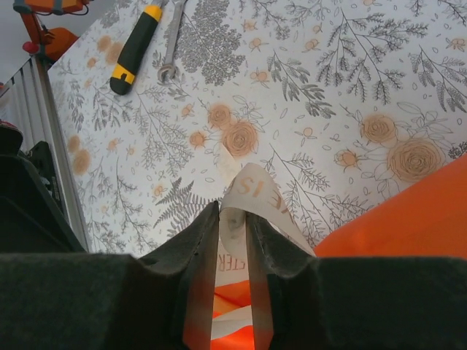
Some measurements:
To push the screwdriver at <133, 49> off the farther of the photo's left and right edges, which side of it do I poke, right or left?
Answer: left
Suppose the gripper grabbed at its current spot and missed the spanner at <172, 44>; from the camera's view, was the miss to the left or right of the spanner at <172, 44>?
Answer: right
